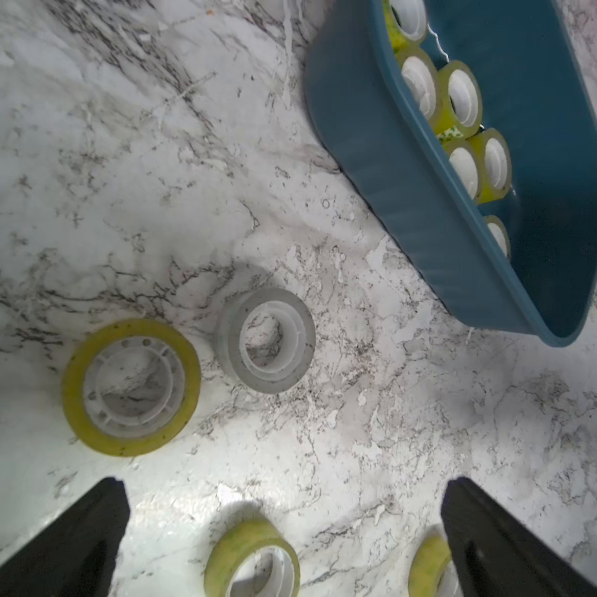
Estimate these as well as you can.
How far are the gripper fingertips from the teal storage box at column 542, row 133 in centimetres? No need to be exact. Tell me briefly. 30 centimetres.
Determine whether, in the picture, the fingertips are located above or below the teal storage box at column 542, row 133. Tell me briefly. In the picture, the fingertips are below the teal storage box at column 542, row 133.
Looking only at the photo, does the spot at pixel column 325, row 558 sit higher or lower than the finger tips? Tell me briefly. The spot at pixel column 325, row 558 is lower in the photo.
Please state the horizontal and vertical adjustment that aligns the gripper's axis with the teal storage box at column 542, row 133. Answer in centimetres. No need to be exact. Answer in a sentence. It's 19 centimetres right and 8 centimetres up.
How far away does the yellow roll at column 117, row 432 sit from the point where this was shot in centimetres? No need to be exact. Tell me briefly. 12 centimetres.
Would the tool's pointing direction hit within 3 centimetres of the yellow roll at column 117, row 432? no
